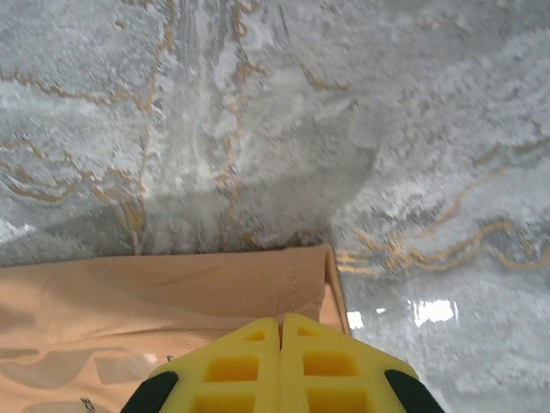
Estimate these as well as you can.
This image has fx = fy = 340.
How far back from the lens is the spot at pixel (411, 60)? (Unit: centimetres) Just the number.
12
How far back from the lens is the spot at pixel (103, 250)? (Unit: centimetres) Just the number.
16
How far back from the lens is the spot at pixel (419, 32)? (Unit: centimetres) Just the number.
11
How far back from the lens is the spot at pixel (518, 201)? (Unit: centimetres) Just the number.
12
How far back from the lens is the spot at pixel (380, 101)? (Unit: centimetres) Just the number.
12
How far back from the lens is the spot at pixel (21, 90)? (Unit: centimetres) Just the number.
15
